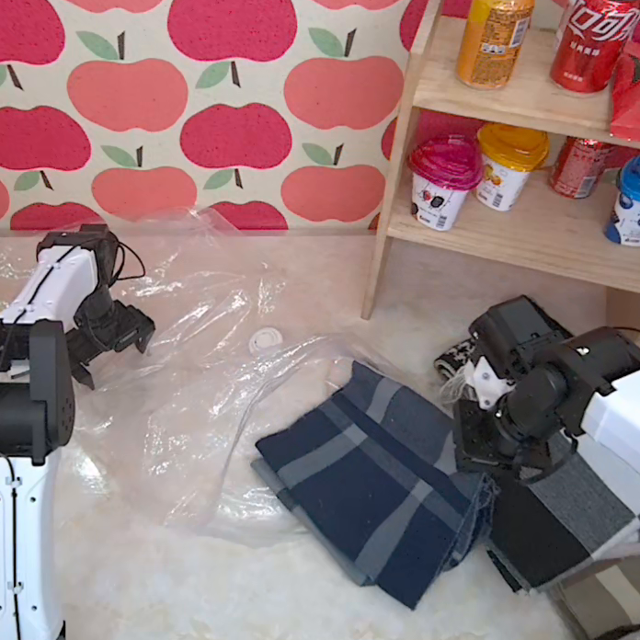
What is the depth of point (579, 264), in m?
0.908
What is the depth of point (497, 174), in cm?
91.5
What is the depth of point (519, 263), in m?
0.917
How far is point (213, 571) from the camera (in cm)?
85.6
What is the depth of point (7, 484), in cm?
64.6
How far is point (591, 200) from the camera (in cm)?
97.6
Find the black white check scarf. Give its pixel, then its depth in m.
(548, 527), 0.810 m
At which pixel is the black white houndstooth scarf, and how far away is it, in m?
(554, 327), 1.050 m
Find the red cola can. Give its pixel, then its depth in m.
(598, 21), 0.709 m
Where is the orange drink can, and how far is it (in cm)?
(493, 37), 73.1 cm
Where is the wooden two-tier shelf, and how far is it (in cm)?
(560, 241), 93.8 cm
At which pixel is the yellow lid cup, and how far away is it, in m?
(508, 154), 0.891 m
